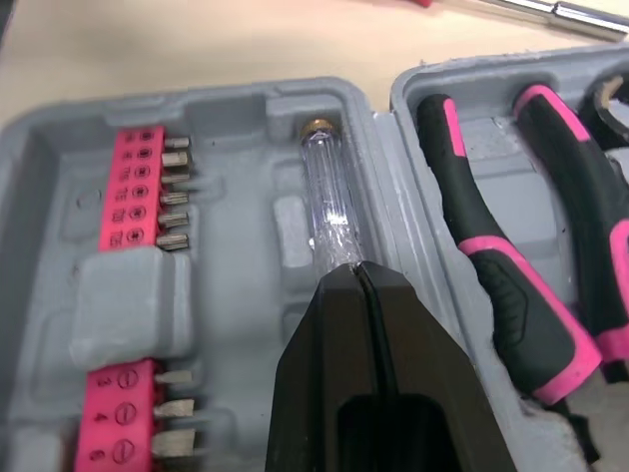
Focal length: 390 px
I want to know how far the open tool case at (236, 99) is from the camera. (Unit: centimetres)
Seen from the camera, the open tool case at (236, 99) lies at a depth of 13.3 cm.
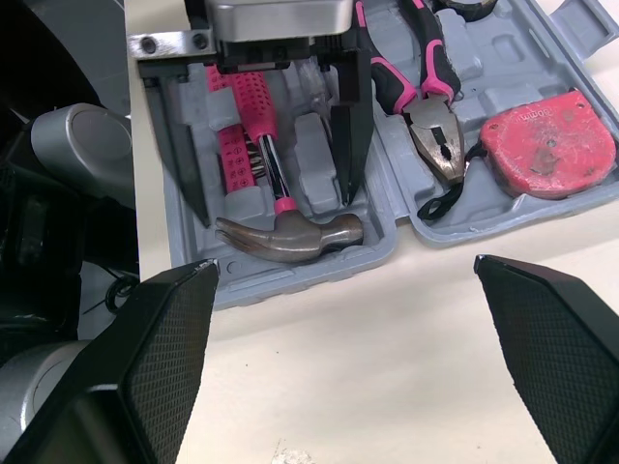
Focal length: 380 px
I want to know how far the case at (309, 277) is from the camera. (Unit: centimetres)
Seen from the camera, the case at (309, 277) lies at a depth of 19.2 cm.
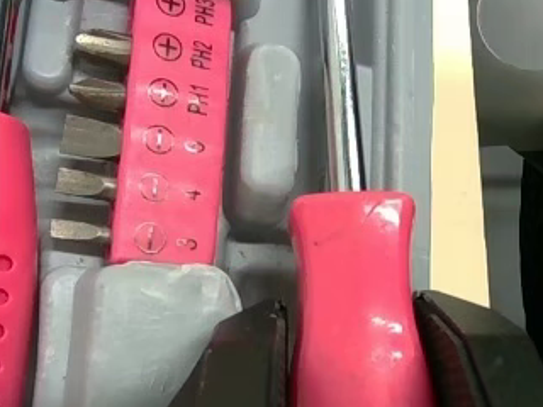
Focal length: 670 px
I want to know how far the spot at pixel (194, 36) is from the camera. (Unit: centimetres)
Seen from the camera, the spot at pixel (194, 36) lies at a depth of 11.4 cm.
